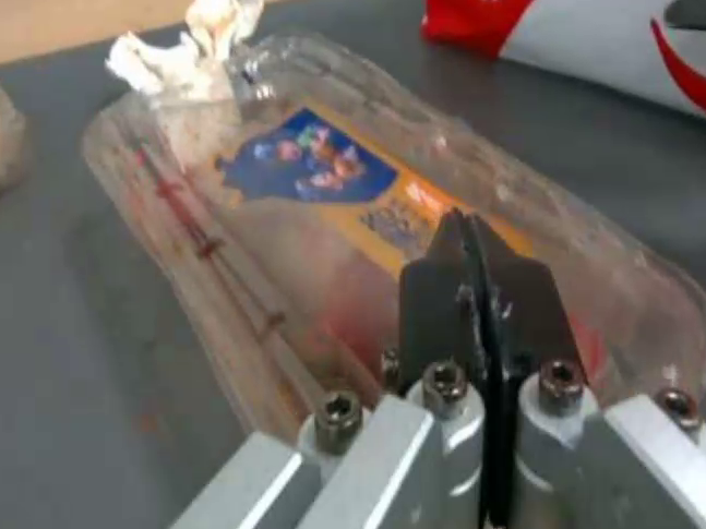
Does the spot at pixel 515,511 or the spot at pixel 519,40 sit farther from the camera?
Farther: the spot at pixel 519,40

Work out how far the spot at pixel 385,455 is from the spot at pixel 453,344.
Close to 3.0 cm.

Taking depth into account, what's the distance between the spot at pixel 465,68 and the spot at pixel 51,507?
Best guess: 28.5 cm.

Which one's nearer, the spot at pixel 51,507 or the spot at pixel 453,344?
The spot at pixel 453,344 is nearer the lens.

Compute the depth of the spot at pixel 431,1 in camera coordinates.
Its depth is about 36.6 cm.

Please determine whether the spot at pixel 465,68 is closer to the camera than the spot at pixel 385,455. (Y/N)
N

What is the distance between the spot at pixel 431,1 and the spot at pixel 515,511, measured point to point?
About 32.2 cm, straight-line.

